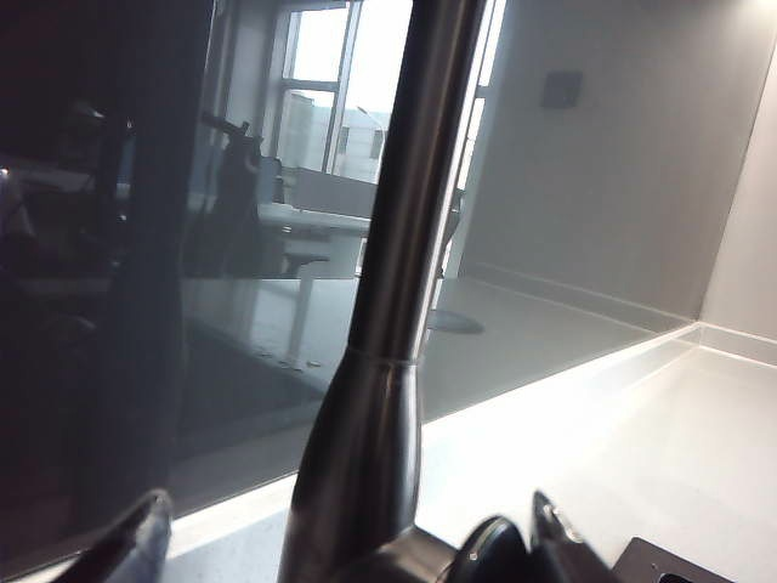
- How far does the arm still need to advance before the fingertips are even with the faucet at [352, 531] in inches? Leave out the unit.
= 1.9
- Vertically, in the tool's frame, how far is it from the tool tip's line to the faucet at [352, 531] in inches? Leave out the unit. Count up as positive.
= -2.7
